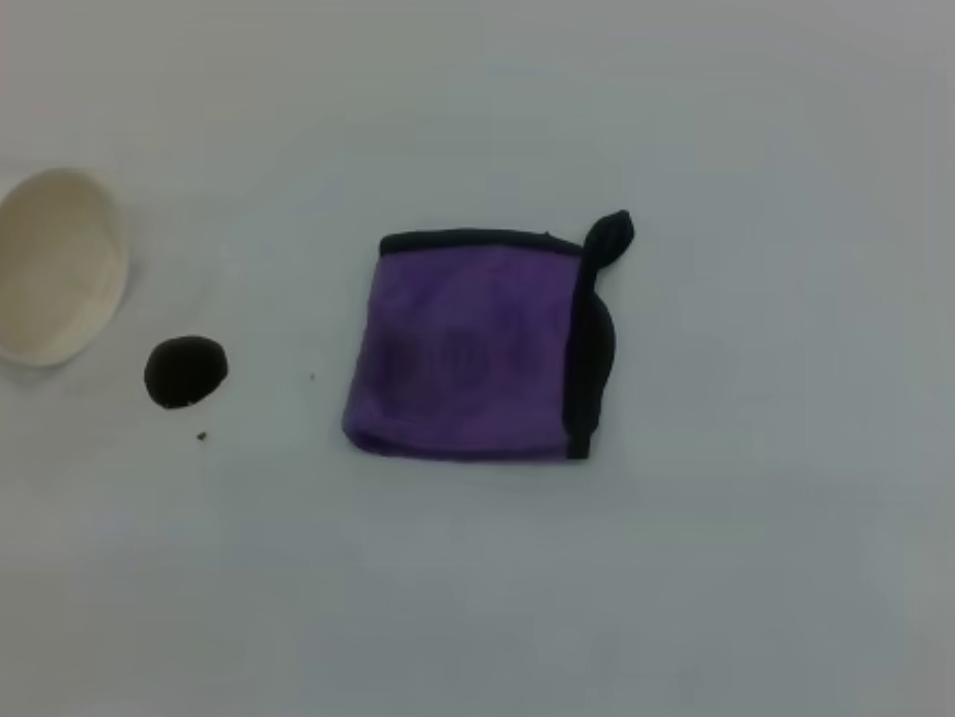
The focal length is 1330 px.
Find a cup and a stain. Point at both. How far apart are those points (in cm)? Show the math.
Cup: at (12, 252), depth ≈ 59.2 cm
Stain: at (186, 368), depth ≈ 61.2 cm
Gap across the image ≈ 8.7 cm
Depth gap = 61.2 − 59.2 = 2.0 cm
Total distance = √(gap across the image² + depth gap²) = √(8.7² + 2.0²) = 8.9 cm
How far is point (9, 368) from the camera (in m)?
0.620
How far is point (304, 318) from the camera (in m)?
0.624
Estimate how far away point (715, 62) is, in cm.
69.8
